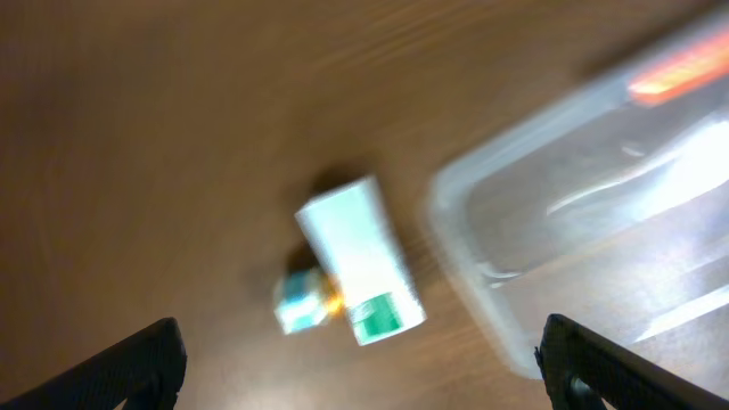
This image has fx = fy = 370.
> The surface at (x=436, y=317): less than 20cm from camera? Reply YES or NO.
NO
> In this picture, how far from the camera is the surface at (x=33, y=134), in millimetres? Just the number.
294
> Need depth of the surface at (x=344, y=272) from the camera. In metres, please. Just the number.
0.279
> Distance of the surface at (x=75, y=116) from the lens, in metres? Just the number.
0.290
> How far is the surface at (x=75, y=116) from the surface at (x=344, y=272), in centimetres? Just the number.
24.6
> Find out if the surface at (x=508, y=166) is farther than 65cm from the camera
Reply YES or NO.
NO
